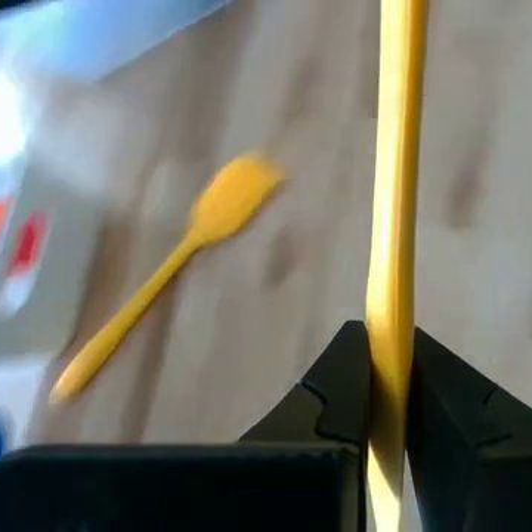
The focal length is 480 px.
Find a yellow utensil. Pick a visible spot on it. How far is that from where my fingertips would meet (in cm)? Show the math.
Where the fingertips would meet: at (380, 354), depth ≈ 11.0 cm
Yellow utensil: at (246, 182), depth ≈ 32.1 cm
Forward = object depth − fingertip depth = 32.1 − 11.0 = 21.1 cm
Right of the fingertips ≈ -7.1 cm
Down from the fingertips ≈ -7.8 cm
Straight-line distance = √(forward² + right² + down²) = √(21.1² + (-7.1)² + (-7.8)²) = 23.6 cm
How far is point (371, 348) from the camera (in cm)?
9.0
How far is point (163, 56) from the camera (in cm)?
36.6
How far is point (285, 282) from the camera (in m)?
0.31
